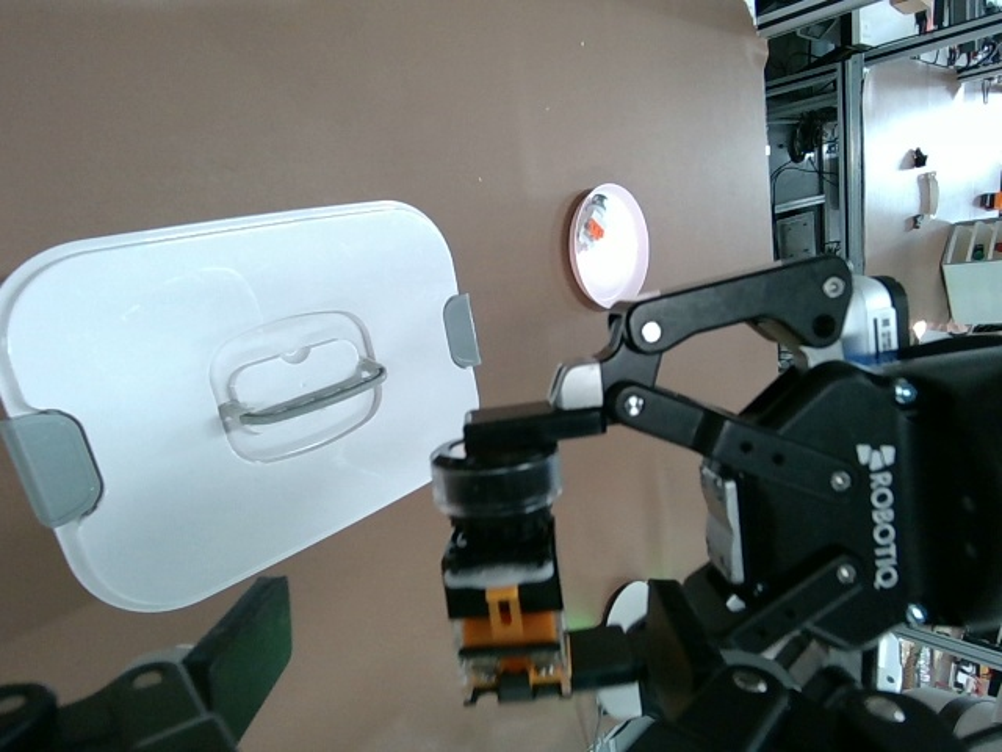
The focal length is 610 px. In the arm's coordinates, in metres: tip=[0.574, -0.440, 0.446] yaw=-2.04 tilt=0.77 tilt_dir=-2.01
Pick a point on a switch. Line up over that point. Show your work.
Switch: at (501, 589)
Where the gripper would land: (467, 612)
Offset right in the picture: about -0.005 m (measured parallel to the ground, though from here the point appears right of the landing spot)
Offset up in the picture: about 0.013 m
Picture right, in the arm's axes = (cos(yaw), sin(yaw)) = (cos(-2.04), sin(-2.04)) = (-0.452, -0.892)
Picture up, in the arm's axes = (-sin(yaw), cos(yaw)) = (0.892, -0.452)
Move = offset right * picture right + offset up * picture up = -0.005 * (-0.452, -0.892) + 0.013 * (0.892, -0.452) = (0.014, -0.001) m
Target = tip + move = (0.574, -0.440) + (0.014, -0.001) = (0.588, -0.441) m
Distance to move = sqrt(0.014^2 + (-0.001)^2) = 0.014 m
Lined up before the move (within 0.02 m)? 0.014 < 0.02, so yes
